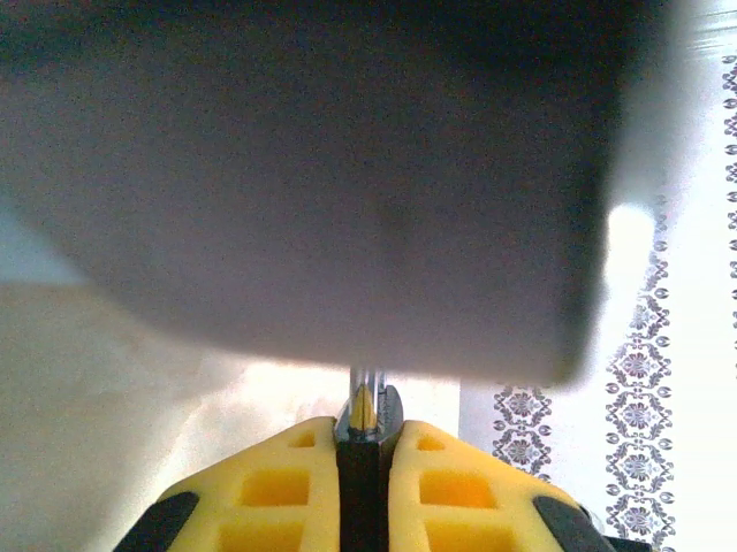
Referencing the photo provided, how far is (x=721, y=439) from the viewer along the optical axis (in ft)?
1.656

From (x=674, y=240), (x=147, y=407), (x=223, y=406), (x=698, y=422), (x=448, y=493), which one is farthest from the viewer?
(x=674, y=240)

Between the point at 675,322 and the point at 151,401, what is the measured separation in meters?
0.614

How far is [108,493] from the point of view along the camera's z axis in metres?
0.084

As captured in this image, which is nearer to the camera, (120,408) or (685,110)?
(120,408)

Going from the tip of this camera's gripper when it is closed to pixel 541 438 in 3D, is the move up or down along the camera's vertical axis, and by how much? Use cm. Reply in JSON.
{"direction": "down", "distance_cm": 16.6}

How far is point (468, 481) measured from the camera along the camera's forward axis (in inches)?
2.84

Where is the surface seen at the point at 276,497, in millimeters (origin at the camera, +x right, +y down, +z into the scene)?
(-14, 35, 73)

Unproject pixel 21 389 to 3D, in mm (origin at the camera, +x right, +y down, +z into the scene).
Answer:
(-52, 17, 69)

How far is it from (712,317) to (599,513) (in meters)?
0.267

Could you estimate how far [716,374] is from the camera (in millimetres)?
516

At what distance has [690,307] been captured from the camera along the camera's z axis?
1.760 ft

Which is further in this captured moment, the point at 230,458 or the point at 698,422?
the point at 698,422

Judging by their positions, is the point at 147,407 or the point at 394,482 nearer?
the point at 394,482

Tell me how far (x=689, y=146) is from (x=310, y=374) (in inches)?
24.53

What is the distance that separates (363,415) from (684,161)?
2.147 feet

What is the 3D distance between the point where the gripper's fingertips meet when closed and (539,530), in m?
0.042

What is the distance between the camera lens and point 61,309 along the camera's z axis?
75mm

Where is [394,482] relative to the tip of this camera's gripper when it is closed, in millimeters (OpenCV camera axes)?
(4, -2, -22)

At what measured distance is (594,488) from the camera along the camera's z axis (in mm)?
538

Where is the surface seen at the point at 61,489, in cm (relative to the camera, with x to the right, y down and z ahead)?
(-5.0, 3.5, 7.5)

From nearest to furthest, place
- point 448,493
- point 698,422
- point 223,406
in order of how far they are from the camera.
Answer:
point 448,493 < point 223,406 < point 698,422

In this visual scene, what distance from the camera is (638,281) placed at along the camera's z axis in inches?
22.03

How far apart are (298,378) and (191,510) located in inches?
3.75

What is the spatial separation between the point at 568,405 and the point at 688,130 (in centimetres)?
38.0

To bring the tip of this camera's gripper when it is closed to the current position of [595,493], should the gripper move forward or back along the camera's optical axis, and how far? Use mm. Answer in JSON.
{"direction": "forward", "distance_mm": 443}

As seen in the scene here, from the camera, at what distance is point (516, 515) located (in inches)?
2.37
